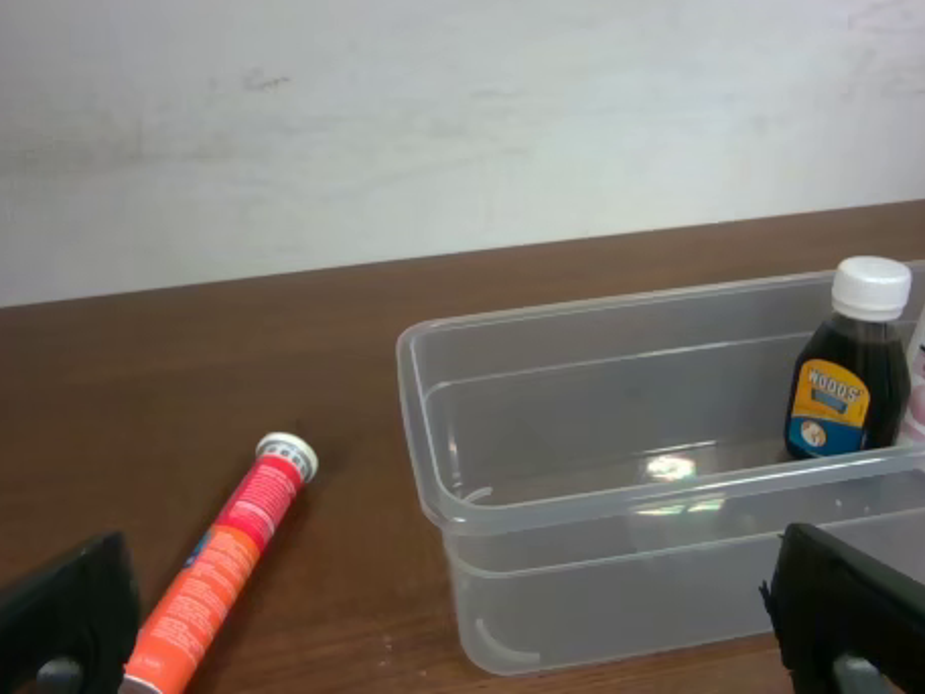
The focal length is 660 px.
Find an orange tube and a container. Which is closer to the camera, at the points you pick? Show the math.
Orange tube: at (185, 621), depth ≈ 26.4 cm
Container: at (613, 492), depth ≈ 21.3 cm
Comparison: 21.3 < 26.4
Closer: container
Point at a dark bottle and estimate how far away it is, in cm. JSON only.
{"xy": [848, 398], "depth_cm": 31.8}
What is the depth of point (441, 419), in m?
0.33
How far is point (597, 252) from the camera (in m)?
0.63
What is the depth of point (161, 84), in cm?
53.7
